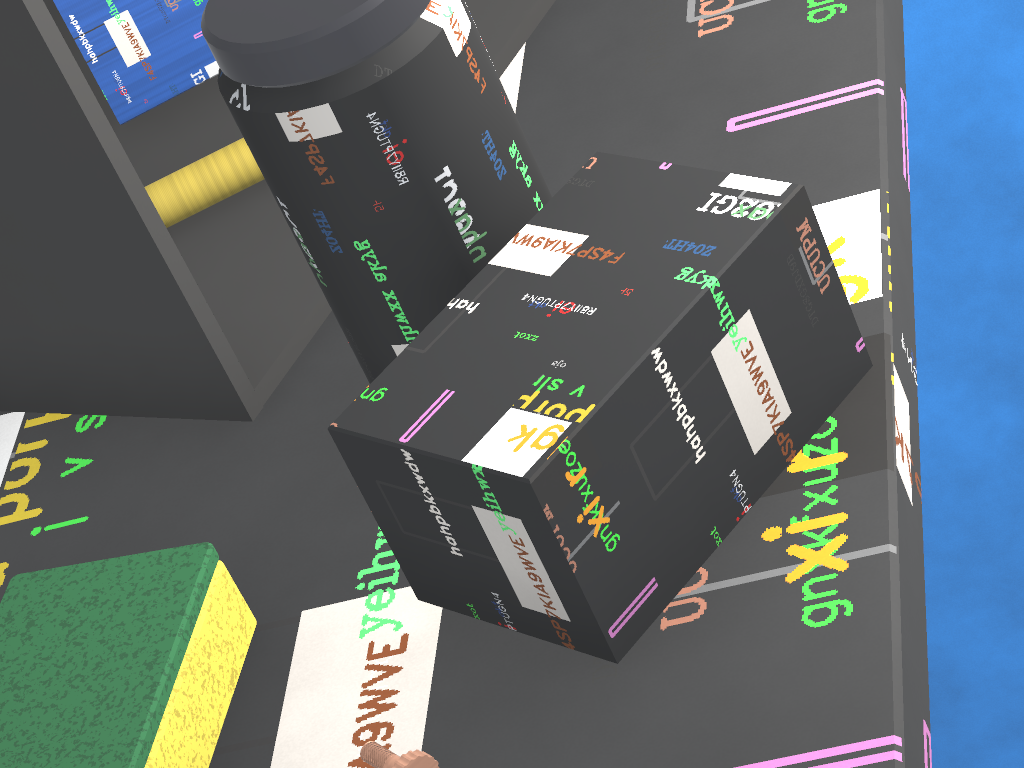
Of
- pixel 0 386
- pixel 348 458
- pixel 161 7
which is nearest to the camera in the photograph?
pixel 348 458

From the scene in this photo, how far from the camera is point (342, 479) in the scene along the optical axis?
894mm

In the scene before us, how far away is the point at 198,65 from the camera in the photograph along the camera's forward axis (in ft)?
3.63

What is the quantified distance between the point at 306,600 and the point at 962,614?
0.90 m

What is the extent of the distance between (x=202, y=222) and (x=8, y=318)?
9.8 cm

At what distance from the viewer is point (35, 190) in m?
0.90

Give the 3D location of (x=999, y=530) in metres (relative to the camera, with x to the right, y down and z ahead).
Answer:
(0.271, 0.082, 1.650)

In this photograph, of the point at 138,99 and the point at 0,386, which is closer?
the point at 0,386

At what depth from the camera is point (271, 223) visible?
101.2 centimetres

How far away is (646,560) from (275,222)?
0.28 m

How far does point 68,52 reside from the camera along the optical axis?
2.824 feet

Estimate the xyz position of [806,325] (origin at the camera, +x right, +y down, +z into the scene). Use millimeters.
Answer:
(81, -16, 815)

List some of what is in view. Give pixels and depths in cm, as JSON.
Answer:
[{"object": "box", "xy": [606, 400], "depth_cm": 76.1}]

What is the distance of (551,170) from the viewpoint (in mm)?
985

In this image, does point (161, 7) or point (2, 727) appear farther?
point (161, 7)

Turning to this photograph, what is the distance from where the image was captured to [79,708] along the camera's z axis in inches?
31.41

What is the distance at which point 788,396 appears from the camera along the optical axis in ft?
2.67

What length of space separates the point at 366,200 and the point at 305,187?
0.02 meters
